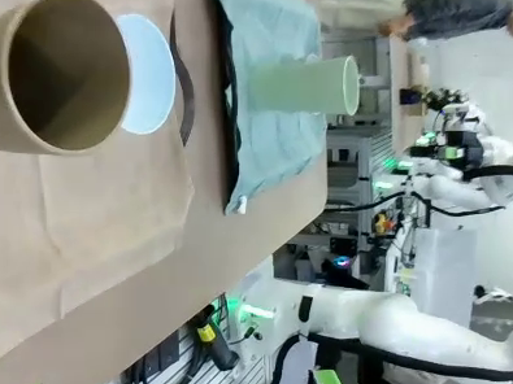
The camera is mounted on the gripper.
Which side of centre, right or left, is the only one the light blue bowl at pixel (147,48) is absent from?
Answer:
right
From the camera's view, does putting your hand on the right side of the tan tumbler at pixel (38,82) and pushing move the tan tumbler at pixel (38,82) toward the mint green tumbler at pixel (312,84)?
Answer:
no
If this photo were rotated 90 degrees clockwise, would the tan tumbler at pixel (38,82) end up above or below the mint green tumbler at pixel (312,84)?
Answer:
above
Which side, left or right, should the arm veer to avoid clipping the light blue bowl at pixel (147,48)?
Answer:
right
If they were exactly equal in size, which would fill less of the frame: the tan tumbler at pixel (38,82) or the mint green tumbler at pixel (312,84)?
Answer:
the mint green tumbler
